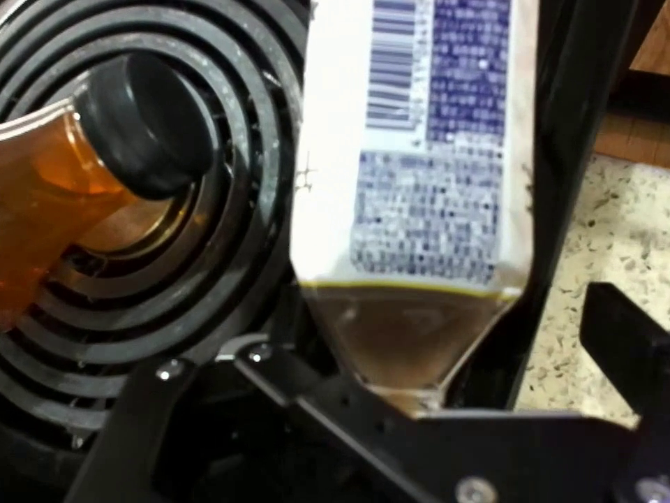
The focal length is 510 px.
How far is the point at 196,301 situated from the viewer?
0.18 metres

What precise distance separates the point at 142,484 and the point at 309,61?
0.328 feet

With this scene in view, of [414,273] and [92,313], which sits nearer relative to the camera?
[414,273]

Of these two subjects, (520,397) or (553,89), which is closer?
(553,89)

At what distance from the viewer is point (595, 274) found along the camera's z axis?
0.21 m

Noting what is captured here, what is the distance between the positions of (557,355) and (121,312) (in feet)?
0.56

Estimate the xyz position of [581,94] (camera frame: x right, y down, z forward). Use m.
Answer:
(0.079, -0.050, 0.162)

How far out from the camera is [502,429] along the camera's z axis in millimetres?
93

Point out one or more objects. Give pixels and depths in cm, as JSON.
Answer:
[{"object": "bottle", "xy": [412, 209], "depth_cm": 11.3}, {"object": "coil burner", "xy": [238, 139], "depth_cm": 18.9}]

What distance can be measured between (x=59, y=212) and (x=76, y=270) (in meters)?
0.05

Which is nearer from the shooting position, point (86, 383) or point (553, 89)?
point (553, 89)

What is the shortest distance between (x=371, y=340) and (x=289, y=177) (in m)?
0.08

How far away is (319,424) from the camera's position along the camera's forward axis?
0.288 feet

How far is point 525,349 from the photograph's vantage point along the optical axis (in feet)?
0.51

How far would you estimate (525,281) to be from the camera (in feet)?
0.38

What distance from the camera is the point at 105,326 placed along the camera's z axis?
0.633ft

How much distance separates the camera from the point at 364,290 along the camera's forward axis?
115 mm

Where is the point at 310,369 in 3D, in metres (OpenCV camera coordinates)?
(-0.005, 0.025, 0.108)
